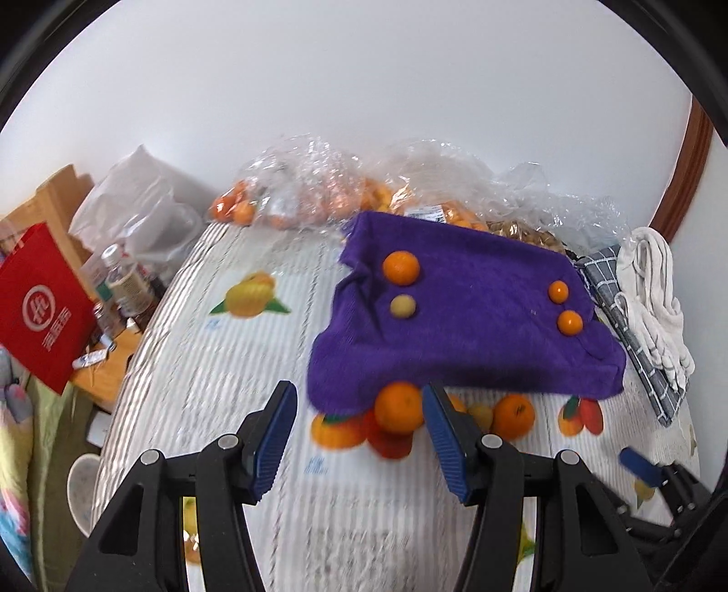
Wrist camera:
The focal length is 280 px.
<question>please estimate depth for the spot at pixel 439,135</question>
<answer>36.0 cm.</answer>
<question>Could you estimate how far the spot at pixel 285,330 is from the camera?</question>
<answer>26.4 cm.</answer>
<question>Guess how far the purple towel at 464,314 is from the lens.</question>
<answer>29.1 cm.</answer>
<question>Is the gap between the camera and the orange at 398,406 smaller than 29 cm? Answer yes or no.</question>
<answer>Yes.</answer>
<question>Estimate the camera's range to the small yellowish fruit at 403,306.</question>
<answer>26.8 cm.</answer>
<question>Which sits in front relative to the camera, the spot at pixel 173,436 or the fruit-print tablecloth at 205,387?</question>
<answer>The spot at pixel 173,436.</answer>
